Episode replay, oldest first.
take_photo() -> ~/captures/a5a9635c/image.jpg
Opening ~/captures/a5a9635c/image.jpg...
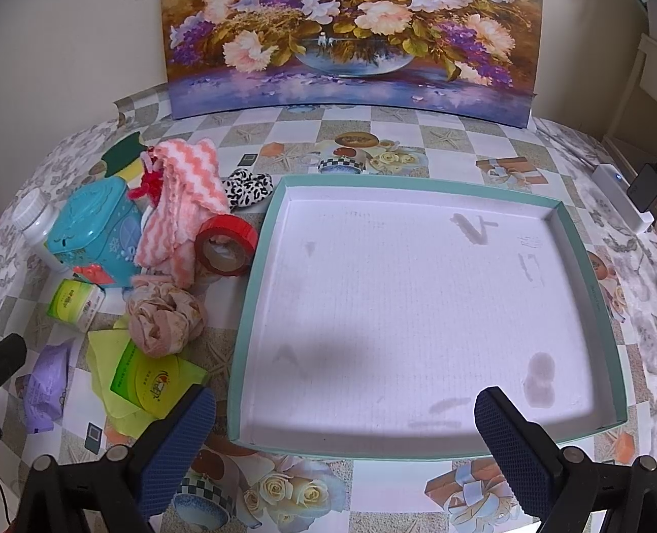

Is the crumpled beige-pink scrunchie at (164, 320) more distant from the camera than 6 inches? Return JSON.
{"value": true}
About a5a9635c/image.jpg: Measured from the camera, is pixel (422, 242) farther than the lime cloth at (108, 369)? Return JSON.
{"value": true}
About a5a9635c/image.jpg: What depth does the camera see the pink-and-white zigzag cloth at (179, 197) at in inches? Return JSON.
{"value_in": 9.3}
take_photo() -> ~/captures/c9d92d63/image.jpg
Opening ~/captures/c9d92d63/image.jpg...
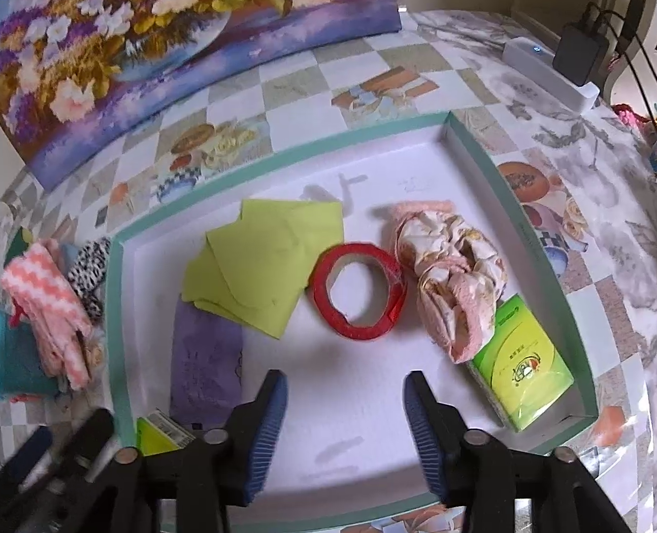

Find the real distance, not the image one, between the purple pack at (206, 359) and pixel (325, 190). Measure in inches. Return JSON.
{"value_in": 5.6}
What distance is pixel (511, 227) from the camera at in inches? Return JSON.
{"value_in": 7.0}
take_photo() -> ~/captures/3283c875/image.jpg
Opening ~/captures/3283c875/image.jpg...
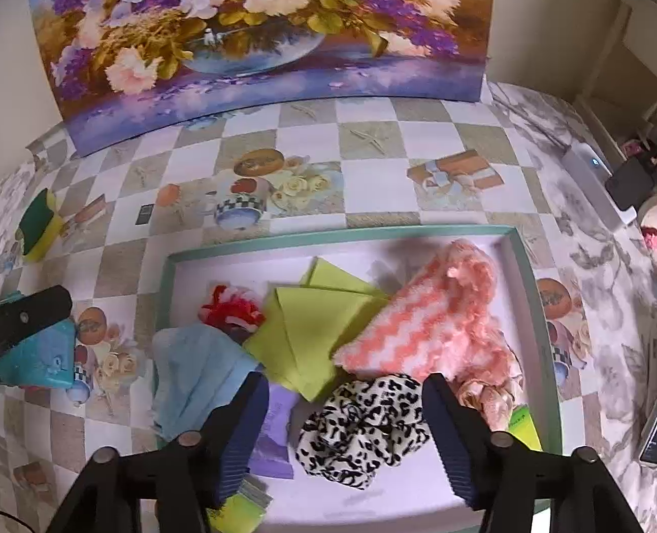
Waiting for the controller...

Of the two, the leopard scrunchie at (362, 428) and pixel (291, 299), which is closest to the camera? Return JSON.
{"value": "leopard scrunchie at (362, 428)"}
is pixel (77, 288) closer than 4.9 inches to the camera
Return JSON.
{"value": false}
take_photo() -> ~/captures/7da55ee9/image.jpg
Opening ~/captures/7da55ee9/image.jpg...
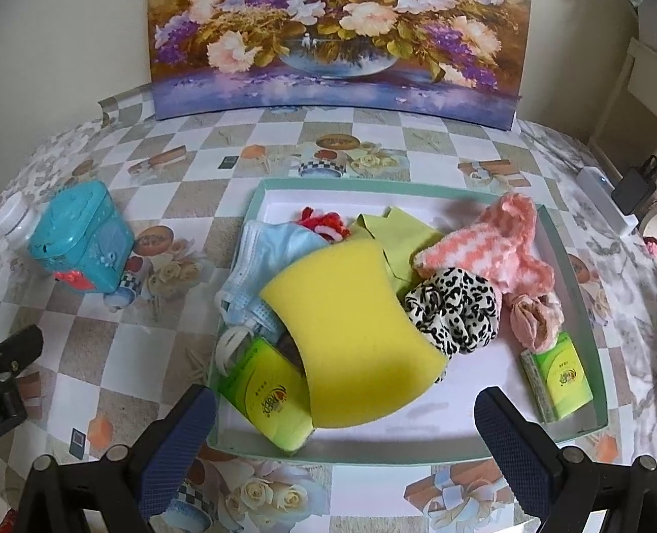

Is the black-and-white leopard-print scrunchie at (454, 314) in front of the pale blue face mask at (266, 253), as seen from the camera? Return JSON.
{"value": true}
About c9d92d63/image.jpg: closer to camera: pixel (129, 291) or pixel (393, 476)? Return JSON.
{"value": "pixel (393, 476)"}
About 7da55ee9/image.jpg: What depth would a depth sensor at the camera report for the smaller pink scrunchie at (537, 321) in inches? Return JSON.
{"value_in": 7.3}
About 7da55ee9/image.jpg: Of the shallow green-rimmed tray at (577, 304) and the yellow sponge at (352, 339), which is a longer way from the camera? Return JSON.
{"value": "shallow green-rimmed tray"}
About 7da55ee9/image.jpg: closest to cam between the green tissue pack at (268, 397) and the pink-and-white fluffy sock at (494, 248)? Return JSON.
{"value": "green tissue pack"}
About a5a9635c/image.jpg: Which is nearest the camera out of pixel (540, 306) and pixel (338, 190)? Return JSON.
{"value": "pixel (540, 306)"}
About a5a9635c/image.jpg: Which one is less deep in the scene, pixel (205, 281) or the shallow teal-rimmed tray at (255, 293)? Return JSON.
{"value": "shallow teal-rimmed tray at (255, 293)"}
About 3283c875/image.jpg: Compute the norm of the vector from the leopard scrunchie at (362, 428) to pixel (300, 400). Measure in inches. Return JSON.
{"value_in": 2.4}
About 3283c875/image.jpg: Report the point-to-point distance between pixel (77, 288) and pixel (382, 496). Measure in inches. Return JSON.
{"value_in": 14.2}
